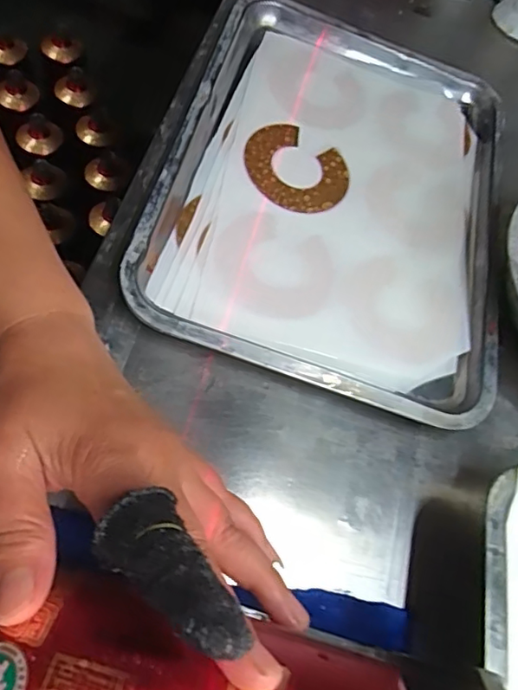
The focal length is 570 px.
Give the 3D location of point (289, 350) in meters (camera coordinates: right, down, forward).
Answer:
(0.019, 0.003, 0.360)

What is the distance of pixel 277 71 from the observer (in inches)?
19.10

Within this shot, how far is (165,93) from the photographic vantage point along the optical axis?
156.2 centimetres

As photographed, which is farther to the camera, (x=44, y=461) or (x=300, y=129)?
(x=300, y=129)

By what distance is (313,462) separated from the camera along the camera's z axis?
35.1 centimetres

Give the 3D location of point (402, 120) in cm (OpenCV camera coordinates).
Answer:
(12.3, -19.4, 48.9)

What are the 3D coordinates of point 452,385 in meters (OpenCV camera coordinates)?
(0.132, 0.027, 0.396)

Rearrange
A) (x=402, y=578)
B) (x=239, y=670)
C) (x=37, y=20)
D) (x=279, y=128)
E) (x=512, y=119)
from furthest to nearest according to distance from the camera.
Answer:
(x=37, y=20) → (x=512, y=119) → (x=279, y=128) → (x=402, y=578) → (x=239, y=670)

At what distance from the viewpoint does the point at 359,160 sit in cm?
45.9

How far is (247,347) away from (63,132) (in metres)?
0.808

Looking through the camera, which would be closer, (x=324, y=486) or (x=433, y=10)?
(x=324, y=486)

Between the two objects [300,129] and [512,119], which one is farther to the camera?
[512,119]

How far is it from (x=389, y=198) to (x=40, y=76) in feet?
2.777

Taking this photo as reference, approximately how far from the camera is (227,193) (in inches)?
16.23

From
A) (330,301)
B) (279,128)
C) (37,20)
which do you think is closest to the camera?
(330,301)

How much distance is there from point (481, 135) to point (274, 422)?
0.337 meters

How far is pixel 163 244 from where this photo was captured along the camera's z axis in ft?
1.241

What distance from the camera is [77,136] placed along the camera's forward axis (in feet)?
3.172

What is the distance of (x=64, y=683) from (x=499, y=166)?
64.2 centimetres

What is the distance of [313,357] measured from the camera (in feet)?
1.193

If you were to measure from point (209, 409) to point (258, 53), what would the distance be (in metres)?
0.333

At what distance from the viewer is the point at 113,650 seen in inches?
7.13

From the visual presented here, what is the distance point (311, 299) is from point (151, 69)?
139.3 cm
